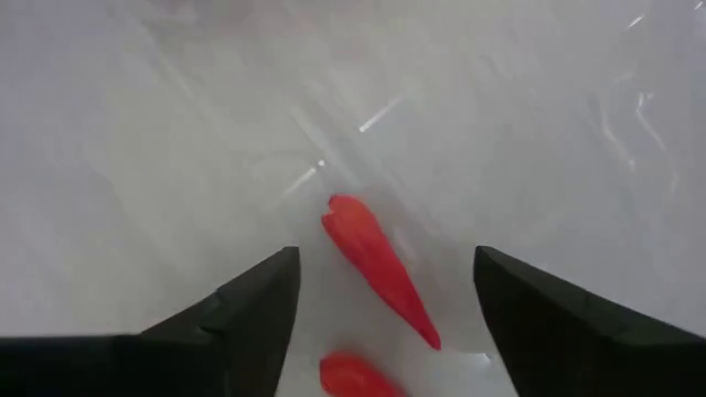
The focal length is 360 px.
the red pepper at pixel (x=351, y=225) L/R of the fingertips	left
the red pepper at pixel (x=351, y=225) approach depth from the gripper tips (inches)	0.2
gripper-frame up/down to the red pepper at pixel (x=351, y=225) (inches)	up 0.4
